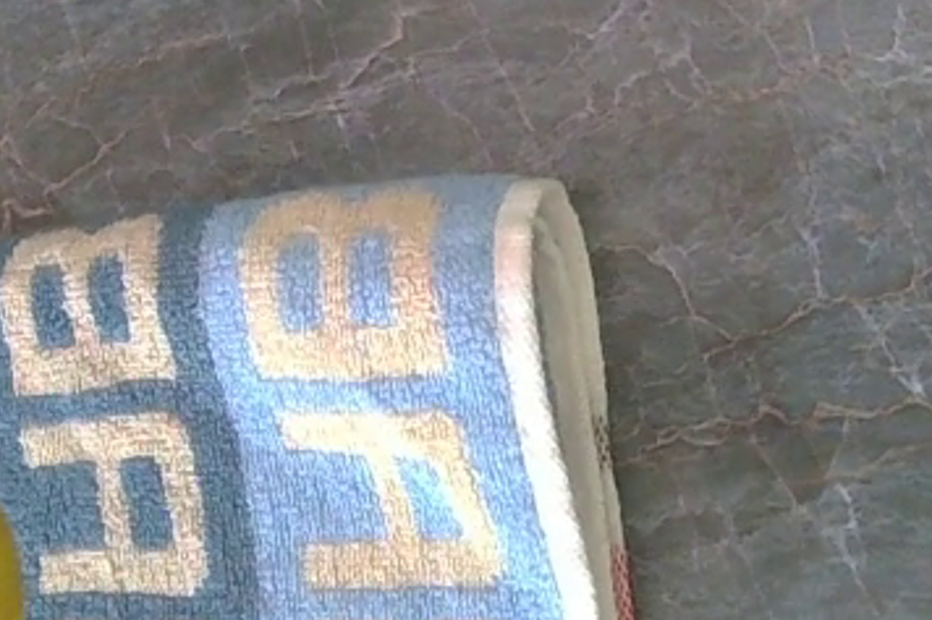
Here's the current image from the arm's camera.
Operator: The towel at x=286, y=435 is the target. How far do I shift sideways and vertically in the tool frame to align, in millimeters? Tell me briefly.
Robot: Move the gripper 45mm to the left and 56mm down.
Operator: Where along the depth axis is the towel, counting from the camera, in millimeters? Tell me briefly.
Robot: Depth: 190mm.
